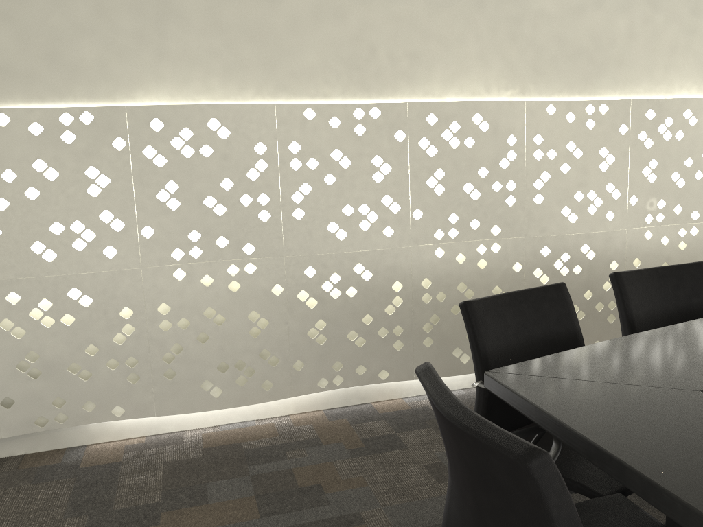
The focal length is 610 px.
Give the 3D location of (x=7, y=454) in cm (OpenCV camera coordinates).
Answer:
(-143, 80, 254)

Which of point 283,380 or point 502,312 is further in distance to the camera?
point 283,380

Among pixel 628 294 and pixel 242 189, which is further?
pixel 242 189

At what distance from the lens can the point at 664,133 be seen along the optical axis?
10.2 feet

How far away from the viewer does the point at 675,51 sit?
10.3 feet

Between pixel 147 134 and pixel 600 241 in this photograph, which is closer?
pixel 147 134

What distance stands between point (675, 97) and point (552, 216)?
37.9 inches

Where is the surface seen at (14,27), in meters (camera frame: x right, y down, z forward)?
(-1.28, -0.90, 2.32)

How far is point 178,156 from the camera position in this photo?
2486mm

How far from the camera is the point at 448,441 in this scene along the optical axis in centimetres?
113

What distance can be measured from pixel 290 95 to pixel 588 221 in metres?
1.60

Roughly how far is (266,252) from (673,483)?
1.98m

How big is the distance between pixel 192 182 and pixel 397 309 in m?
1.09

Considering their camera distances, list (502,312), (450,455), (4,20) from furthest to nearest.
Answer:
1. (4,20)
2. (502,312)
3. (450,455)

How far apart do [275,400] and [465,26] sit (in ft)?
6.30

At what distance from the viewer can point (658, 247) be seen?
3.23 m

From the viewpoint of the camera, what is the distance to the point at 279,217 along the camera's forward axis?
8.67 ft

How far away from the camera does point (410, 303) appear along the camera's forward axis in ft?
9.42

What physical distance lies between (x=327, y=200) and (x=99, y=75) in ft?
3.43

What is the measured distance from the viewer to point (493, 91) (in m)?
2.90

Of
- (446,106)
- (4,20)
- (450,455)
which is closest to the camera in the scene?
(450,455)

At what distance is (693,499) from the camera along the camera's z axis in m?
0.87

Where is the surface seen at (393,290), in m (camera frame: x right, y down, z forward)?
(0.20, 0.13, 2.83)
